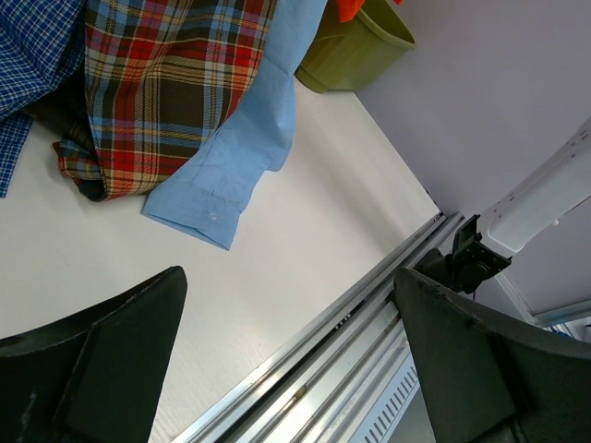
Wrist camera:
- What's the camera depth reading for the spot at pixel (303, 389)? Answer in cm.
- Approximately 39.7 centimetres.
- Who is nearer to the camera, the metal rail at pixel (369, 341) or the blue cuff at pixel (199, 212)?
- Going with the blue cuff.
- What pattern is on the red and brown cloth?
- It has a plaid pattern with crossing coloured lines.
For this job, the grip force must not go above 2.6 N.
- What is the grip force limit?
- The grip force limit is 2.6 N.
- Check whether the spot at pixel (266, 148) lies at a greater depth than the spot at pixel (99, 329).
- Yes.
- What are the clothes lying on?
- A white table surface
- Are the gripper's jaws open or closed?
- The gripper's jaws are open.
